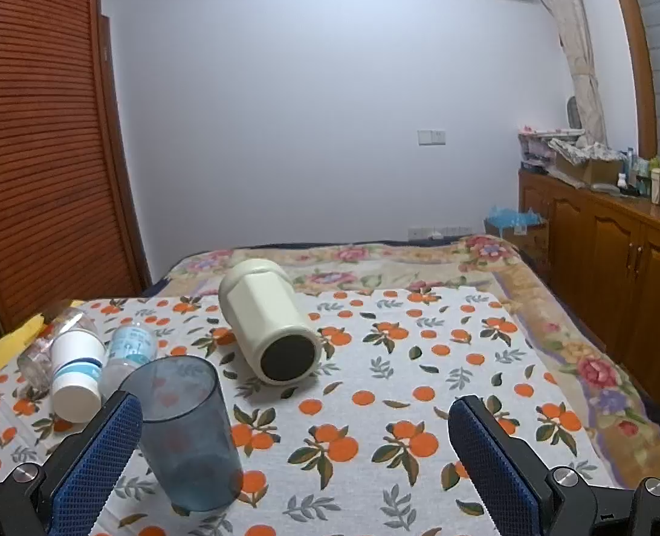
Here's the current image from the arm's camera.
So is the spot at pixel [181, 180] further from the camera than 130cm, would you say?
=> Yes
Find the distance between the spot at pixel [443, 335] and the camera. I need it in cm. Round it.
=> ~41cm
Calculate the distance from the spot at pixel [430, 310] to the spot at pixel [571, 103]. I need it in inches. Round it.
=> ~90in
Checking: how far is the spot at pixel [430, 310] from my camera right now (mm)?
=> ~470mm
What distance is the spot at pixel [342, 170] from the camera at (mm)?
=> ~2215mm
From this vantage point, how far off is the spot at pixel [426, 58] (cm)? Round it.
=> ~194cm
